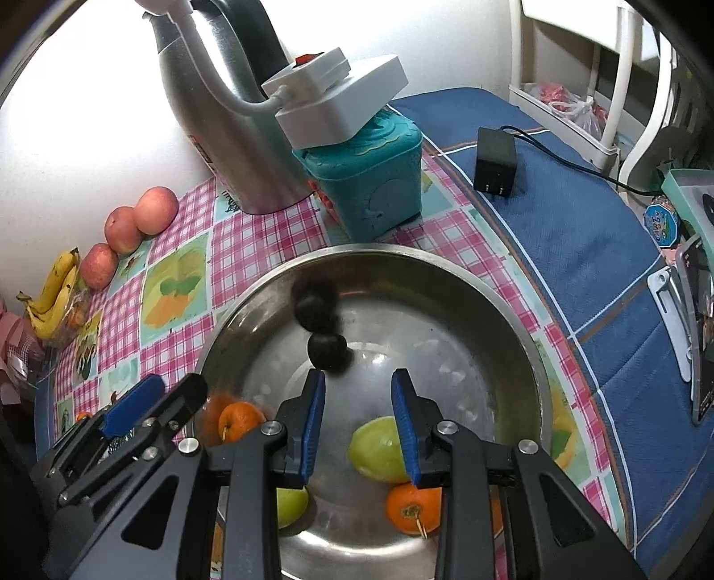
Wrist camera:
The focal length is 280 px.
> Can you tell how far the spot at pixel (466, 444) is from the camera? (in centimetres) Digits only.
6.8
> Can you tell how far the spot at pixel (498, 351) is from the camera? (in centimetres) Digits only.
14.8
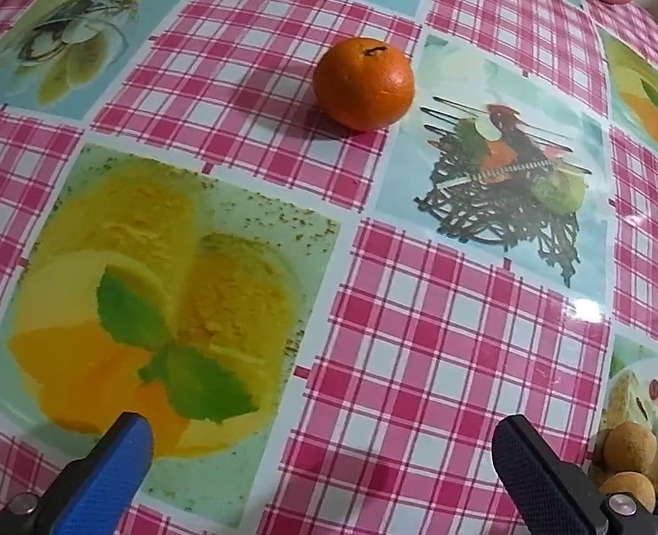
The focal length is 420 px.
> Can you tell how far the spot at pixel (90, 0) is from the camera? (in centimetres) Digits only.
17.9
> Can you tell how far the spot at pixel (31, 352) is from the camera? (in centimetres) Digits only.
12.2
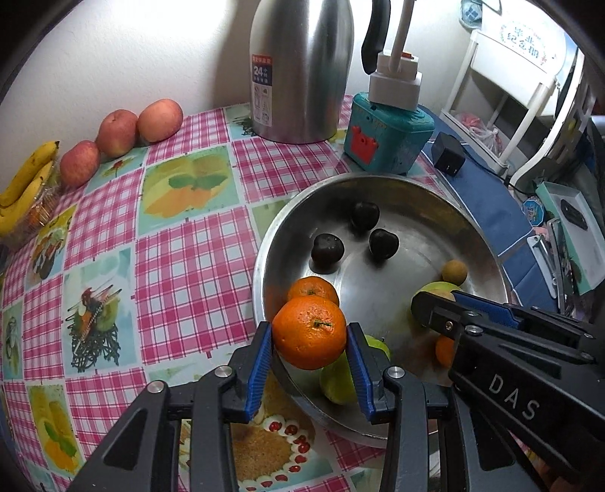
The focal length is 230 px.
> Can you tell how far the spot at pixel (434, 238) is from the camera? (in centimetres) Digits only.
21.7
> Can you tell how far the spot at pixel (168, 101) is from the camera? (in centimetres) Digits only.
23.1
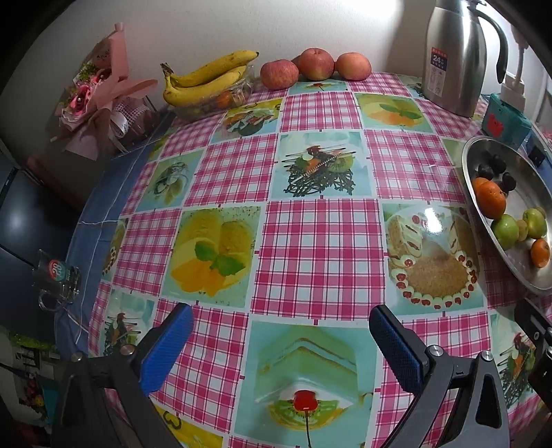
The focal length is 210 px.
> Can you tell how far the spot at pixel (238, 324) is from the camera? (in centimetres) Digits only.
18.7
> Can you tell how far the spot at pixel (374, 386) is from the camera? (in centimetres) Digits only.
13.4
